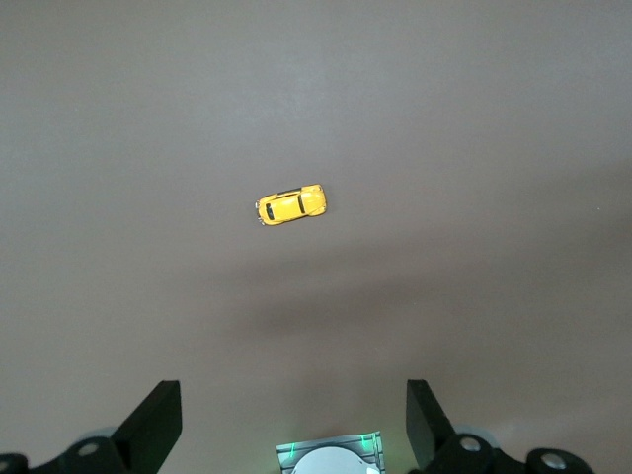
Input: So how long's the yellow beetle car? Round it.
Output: About 0.11 metres
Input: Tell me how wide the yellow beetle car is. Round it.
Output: About 0.05 metres
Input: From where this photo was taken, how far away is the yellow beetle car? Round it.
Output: About 0.58 metres
